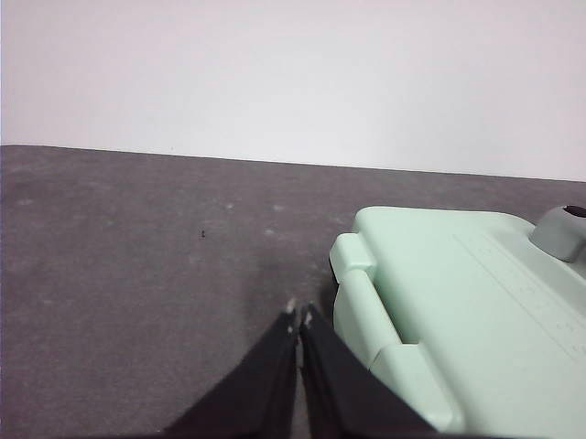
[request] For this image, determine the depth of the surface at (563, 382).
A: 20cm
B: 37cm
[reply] A: 20cm
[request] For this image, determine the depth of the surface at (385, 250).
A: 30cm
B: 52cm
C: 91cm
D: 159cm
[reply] A: 30cm
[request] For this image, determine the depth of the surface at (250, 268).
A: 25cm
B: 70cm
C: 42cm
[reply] C: 42cm
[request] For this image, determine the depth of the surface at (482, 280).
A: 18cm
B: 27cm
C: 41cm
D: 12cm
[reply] B: 27cm
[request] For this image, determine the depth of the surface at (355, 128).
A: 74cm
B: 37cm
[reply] A: 74cm
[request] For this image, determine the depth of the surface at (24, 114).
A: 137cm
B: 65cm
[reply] B: 65cm
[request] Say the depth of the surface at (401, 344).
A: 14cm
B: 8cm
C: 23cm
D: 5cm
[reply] C: 23cm
